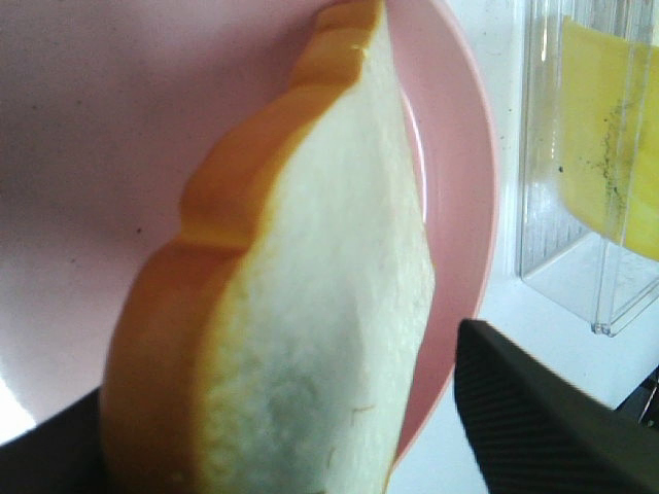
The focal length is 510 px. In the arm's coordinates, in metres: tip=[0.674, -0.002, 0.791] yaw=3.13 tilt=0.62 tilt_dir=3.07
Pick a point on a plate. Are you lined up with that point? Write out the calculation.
Plate: at (122, 90)
Going straight down, the gripper lands at: (226, 269)
Offset right in the image ≈ -0.025 m
Offset up in the image ≈ 0.057 m
Image right, in the arm's axes = (cos(yaw), sin(yaw)) = (cos(3.13), sin(3.13)) = (-1.000, 0.012)
Image up, in the arm's axes = (-sin(yaw), cos(yaw)) = (-0.012, -1.000)
Move = offset right * image right + offset up * image up = -0.025 * (-1.000, 0.012) + 0.057 * (-0.012, -1.000) = (0.024, -0.057) m
New position = tip + move = (0.674, -0.002) + (0.024, -0.057) = (0.698, -0.059) m
Length of the move = sqrt(0.024^2 + (-0.057)^2) = 0.062 m
Lined up (within 0.02 m)? 0.062 >= 0.02, so no
